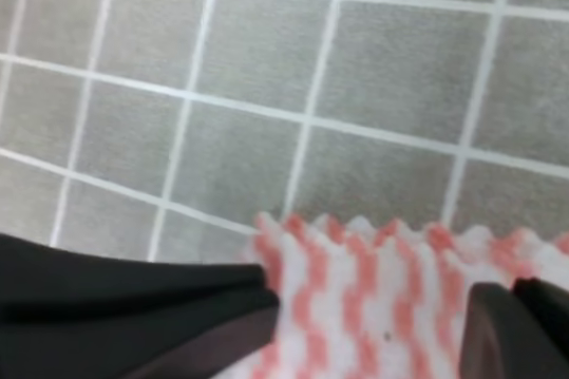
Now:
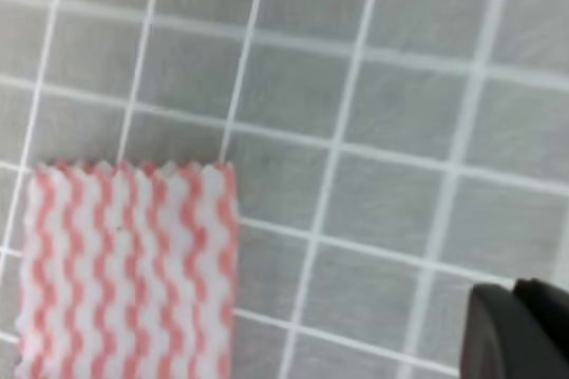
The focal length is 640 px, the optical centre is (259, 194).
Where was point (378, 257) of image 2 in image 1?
out of view
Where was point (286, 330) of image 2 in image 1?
out of view
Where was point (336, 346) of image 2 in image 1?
out of view
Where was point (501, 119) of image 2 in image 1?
out of view
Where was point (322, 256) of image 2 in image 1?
out of view
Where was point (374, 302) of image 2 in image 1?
out of view
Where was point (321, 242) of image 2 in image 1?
out of view
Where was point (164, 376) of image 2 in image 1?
out of view
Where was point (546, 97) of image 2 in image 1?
out of view
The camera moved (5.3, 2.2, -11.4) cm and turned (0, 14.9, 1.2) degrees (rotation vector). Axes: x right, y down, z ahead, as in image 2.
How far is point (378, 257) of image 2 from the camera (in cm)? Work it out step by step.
Same point in image 1: out of view, so can't triangulate
Depth by eye ≈ 26.4 cm
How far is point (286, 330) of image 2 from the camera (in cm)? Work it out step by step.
Same point in image 1: out of view, so can't triangulate
Depth by eye ≈ 27.3 cm
